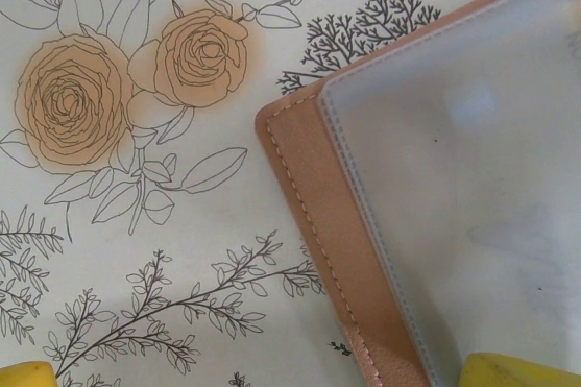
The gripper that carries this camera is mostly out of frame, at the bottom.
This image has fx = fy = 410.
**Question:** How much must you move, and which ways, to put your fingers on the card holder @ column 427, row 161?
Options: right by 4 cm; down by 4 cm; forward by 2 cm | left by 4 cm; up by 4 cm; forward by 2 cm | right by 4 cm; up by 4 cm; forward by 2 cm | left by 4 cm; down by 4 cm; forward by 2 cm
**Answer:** right by 4 cm; up by 4 cm; forward by 2 cm

